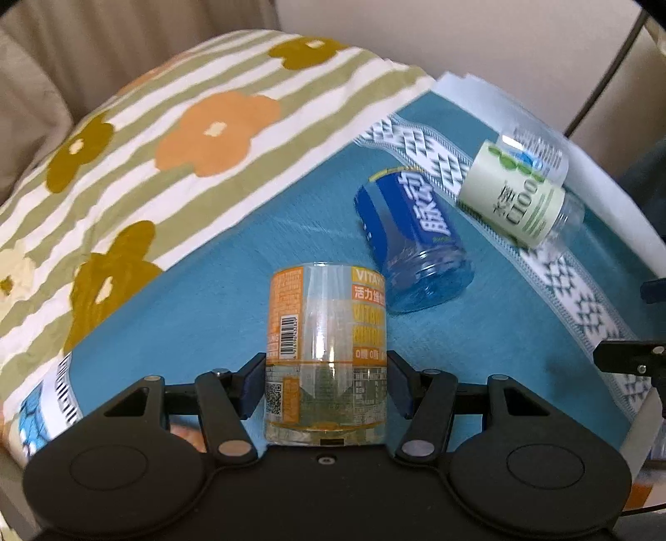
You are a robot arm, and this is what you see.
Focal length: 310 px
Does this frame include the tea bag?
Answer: no
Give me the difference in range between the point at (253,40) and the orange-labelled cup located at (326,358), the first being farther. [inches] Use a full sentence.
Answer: The depth of the point at (253,40) exceeds that of the orange-labelled cup located at (326,358) by 25.1 inches.
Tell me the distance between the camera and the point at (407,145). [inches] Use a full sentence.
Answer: From the lens, the point at (407,145) is about 11.4 inches away.
